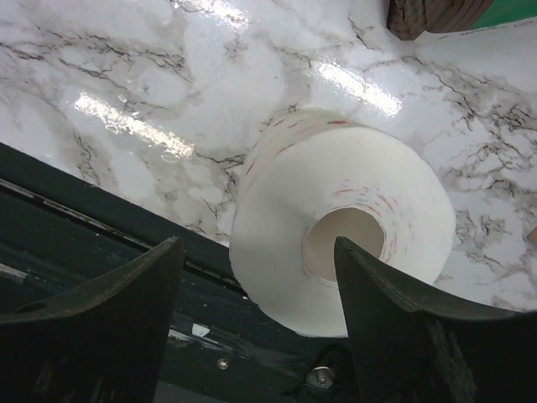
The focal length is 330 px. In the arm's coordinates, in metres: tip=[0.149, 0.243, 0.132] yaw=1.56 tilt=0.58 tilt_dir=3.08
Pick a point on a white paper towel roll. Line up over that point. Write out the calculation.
White paper towel roll: at (327, 176)
Where the gripper would land: (257, 243)
Offset right in the image: about 0.032 m
Offset up in the image: about 0.031 m
Image right, in the arm's axes = (cos(yaw), sin(yaw)) = (cos(1.56), sin(1.56)) = (0.011, 1.000)
Image up, in the arm's axes = (-sin(yaw), cos(yaw)) = (-1.000, 0.011)
Move = offset right * image right + offset up * image up = 0.032 * (0.011, 1.000) + 0.031 * (-1.000, 0.011) = (-0.031, 0.032) m
Target = tip + move = (0.149, 0.243) + (-0.031, 0.032) = (0.118, 0.275) m
Length of the move = sqrt((-0.031)^2 + 0.032^2) = 0.045 m
Lined up to begin with (within 0.02 m)? 0.045 >= 0.02, so no
